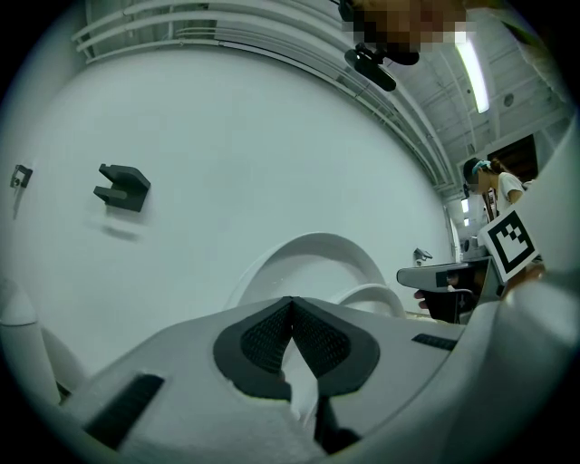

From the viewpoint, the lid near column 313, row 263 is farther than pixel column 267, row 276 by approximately 2.0 inches.
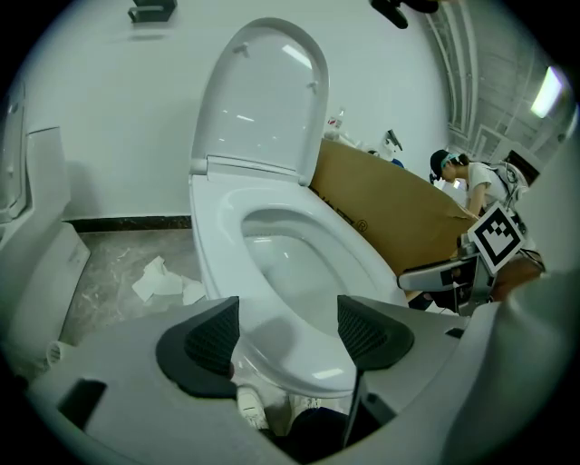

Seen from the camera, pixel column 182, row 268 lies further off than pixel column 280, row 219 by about 6.3 inches.
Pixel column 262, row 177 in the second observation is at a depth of 15.3 inches.
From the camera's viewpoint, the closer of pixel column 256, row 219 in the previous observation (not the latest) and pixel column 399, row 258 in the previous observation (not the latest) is pixel column 256, row 219 in the previous observation (not the latest).
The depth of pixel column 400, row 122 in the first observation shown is 47.4 inches.
